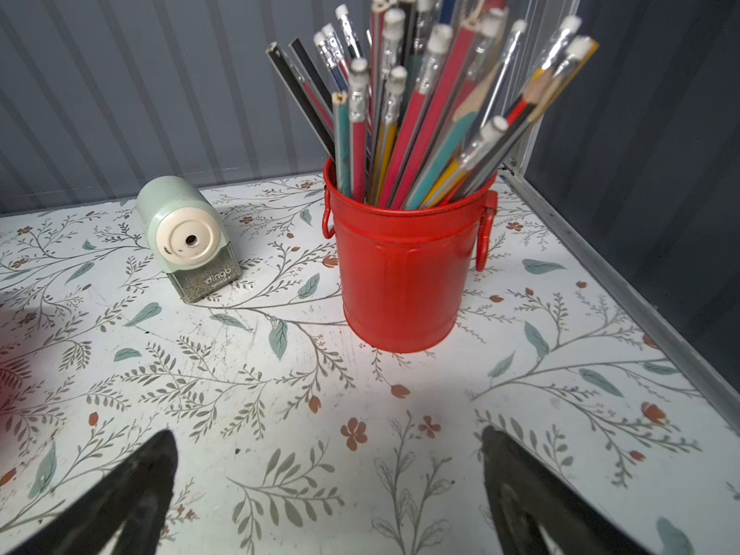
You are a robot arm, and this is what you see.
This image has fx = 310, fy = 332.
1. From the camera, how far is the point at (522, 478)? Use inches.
3.5
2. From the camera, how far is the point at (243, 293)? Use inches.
10.6
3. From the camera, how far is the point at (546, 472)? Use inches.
3.3
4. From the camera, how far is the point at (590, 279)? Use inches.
10.9
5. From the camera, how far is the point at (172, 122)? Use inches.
14.9
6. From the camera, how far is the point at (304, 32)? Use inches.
13.6
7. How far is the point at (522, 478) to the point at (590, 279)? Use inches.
9.4
